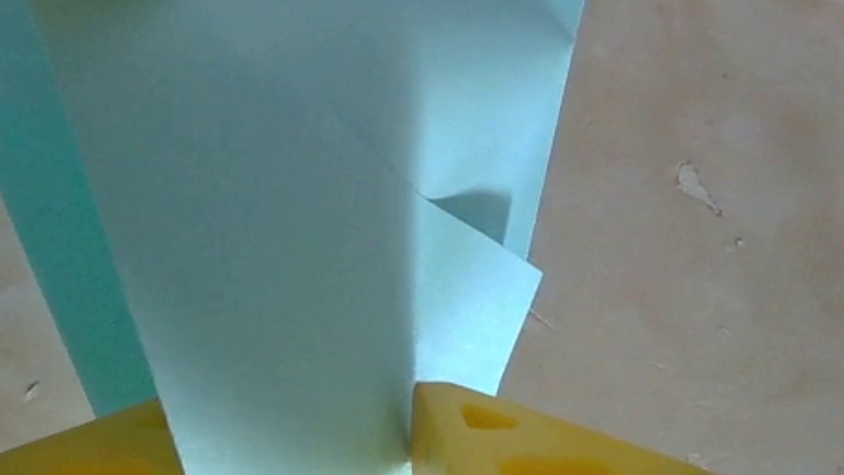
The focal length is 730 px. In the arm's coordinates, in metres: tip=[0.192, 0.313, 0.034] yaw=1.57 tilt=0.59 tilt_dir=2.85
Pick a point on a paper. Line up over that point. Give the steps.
Paper: at (323, 62)
Going straight down, the gripper lands at: (327, 419)
Offset right in the image ≈ 0.005 m
Offset up in the image ≈ 0.053 m
Image right, in the arm's axes = (cos(yaw), sin(yaw)) = (cos(1.57), sin(1.57)) = (0.001, 1.000)
Image up, in the arm's axes = (-sin(yaw), cos(yaw)) = (-1.000, 0.001)
Move = offset right × image right + offset up × image up = 0.005 × (0.001, 1.000) + 0.053 × (-1.000, 0.001) = (-0.053, 0.005) m
New position = tip + move = (0.192, 0.313) + (-0.053, 0.005) = (0.139, 0.318) m
Distance to move = √((-0.053)² + 0.005²) = 0.053 m
Lined up to begin with (within 0.02 m)? 0.053 ≥ 0.02, so no
